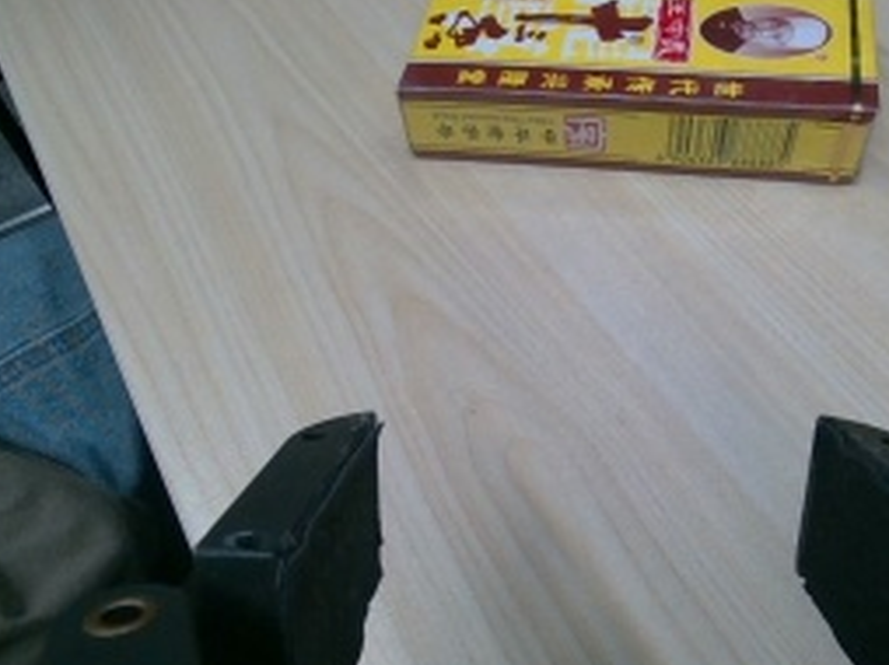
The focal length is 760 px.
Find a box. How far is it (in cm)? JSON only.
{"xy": [701, 82], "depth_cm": 19.0}
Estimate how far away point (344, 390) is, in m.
0.182
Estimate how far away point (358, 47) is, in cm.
24.7
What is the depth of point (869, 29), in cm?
19.4
